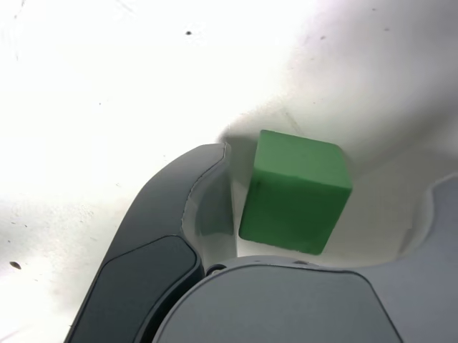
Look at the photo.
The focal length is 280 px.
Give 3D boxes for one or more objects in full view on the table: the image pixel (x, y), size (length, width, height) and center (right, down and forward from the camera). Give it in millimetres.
green cube: [300, 187]; [39, 37, 42]; [29, 7, 134] mm

